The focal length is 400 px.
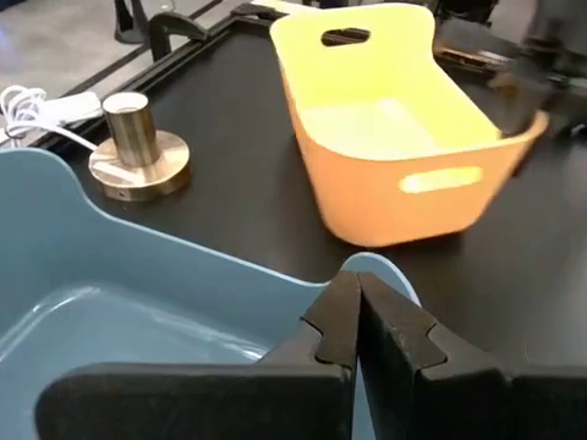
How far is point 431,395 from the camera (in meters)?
0.052

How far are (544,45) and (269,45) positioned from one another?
23.11 inches

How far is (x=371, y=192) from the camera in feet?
1.094

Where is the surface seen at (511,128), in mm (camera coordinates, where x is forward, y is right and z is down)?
(309, 177, -74)

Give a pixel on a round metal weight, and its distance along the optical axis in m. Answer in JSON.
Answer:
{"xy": [140, 146], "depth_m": 0.447}

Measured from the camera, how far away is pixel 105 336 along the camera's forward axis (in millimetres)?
327

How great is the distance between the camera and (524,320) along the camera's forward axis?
0.358 metres

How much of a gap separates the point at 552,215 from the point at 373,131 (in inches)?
9.78

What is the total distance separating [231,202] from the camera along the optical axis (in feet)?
1.506

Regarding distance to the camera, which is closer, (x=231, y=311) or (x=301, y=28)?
(x=231, y=311)

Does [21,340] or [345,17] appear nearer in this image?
[21,340]

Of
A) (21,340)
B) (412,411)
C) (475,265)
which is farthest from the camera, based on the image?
(475,265)

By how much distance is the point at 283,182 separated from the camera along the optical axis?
0.487 meters

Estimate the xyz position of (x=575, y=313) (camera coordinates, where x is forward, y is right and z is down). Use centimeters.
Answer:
(36.6, 27.6, 9.2)

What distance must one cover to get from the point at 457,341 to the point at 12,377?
343mm

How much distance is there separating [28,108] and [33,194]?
0.778 ft

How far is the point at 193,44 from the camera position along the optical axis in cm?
73.7

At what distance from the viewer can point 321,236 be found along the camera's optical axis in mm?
426
